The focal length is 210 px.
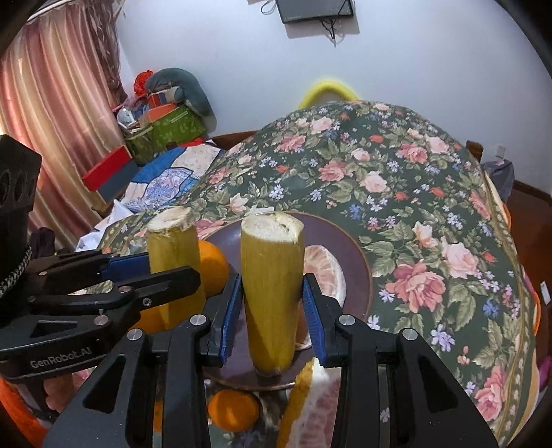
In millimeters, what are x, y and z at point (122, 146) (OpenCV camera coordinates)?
(-751, -416, 839)

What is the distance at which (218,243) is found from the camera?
0.795ft

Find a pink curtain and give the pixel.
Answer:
[51,121]

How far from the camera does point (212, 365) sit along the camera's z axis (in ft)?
0.209

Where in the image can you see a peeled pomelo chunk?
(310, 414)

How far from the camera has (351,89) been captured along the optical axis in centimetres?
98.7

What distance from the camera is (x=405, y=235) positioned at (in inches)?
8.00

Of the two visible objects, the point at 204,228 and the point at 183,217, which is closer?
the point at 183,217

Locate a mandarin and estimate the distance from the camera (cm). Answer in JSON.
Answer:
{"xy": [233, 410], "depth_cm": 10.2}

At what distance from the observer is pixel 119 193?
862 millimetres

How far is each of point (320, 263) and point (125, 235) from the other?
14.36 inches

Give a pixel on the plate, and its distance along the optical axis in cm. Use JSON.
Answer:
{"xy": [344, 241], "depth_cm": 20.3}

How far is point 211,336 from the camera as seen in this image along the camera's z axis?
70 millimetres

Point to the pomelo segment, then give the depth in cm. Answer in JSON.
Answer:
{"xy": [325, 272], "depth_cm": 17.0}

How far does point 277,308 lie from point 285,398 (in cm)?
8.6

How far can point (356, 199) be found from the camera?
276 millimetres

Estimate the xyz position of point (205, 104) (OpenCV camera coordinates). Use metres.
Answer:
(-0.473, -0.906, 1.326)

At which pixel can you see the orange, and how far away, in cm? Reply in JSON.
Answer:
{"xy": [214, 265], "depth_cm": 18.5}

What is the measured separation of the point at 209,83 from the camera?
1249 millimetres

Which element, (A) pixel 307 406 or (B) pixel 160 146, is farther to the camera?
(B) pixel 160 146

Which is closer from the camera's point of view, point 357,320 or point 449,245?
point 357,320

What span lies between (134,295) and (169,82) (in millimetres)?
1655

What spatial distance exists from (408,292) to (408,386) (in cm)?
14.0
